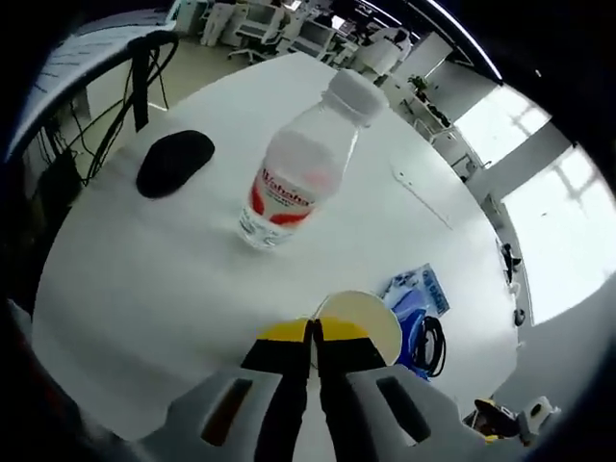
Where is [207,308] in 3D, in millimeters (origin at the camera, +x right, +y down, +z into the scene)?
(-97, 71, 155)

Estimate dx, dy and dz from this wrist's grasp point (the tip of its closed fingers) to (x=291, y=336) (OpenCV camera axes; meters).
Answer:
(-0.009, 0.000, -0.038)

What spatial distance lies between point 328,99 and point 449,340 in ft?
1.488

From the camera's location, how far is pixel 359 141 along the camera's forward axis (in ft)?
1.410

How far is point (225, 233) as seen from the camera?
0.637ft

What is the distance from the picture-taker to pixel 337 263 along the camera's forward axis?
0.248m

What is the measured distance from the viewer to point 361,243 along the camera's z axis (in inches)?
11.16

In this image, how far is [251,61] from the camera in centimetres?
179.0

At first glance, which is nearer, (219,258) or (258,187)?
(258,187)

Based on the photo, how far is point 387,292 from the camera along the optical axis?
25.3cm

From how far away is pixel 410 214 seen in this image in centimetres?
39.9

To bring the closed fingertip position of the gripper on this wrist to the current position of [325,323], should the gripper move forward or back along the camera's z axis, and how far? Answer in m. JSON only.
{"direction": "back", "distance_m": 0.028}

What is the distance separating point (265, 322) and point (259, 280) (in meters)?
0.042

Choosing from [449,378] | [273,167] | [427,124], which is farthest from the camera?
[427,124]

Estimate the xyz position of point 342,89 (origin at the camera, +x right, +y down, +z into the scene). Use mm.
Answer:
(13, -66, 79)

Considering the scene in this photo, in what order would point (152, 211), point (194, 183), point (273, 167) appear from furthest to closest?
point (194, 183)
point (152, 211)
point (273, 167)

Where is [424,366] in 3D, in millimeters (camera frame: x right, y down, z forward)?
(157, 195, 208)

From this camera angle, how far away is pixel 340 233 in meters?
0.272

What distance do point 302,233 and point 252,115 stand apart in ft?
0.738

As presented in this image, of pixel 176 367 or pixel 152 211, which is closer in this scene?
pixel 176 367

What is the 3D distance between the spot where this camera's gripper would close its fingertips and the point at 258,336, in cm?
8.2

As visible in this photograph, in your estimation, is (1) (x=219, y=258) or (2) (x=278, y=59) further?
(2) (x=278, y=59)

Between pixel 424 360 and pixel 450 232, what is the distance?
0.414 metres

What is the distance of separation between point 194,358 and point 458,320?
0.498 m

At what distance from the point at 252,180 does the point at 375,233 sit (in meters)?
0.199

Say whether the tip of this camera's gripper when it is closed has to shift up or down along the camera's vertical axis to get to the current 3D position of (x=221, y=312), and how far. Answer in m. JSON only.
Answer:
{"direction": "down", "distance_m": 0.025}

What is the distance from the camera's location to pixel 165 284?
14.2 cm
